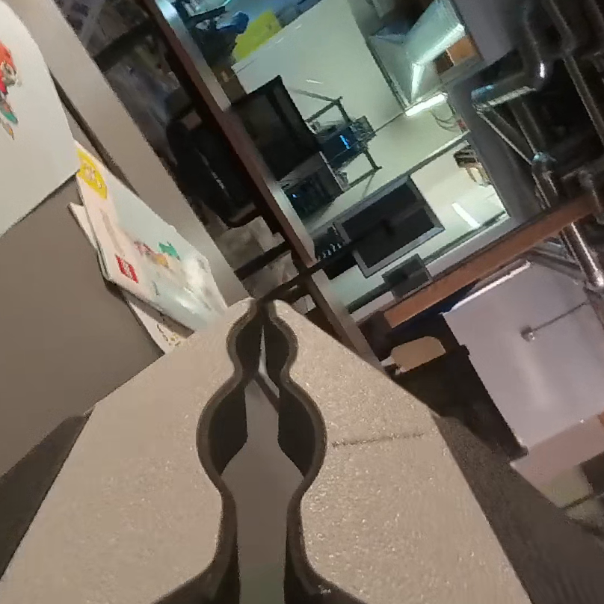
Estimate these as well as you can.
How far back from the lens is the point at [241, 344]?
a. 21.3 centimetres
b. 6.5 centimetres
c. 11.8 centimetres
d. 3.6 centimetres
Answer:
c
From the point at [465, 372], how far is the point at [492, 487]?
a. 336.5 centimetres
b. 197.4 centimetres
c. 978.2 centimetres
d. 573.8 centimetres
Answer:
b
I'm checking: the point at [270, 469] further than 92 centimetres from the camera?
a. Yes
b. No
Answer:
b
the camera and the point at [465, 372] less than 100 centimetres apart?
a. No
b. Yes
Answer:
a
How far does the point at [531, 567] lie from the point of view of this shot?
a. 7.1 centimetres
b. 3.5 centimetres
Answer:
a
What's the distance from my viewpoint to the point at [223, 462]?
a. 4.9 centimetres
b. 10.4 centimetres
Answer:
b
